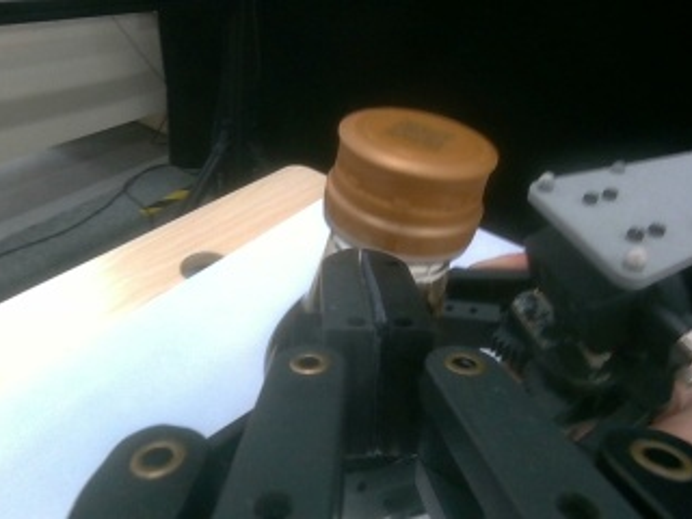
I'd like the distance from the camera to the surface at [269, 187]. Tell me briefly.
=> It's roughly 60.1 centimeters from the lens.
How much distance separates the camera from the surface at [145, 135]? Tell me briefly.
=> The camera is 209.6 centimeters from the surface at [145, 135].
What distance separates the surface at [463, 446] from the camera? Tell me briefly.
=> The depth is 6.0 centimeters.
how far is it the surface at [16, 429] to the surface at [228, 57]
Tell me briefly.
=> Just about 119.2 centimeters.
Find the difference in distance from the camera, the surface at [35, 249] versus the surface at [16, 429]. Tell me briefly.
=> Something like 110.8 centimeters.
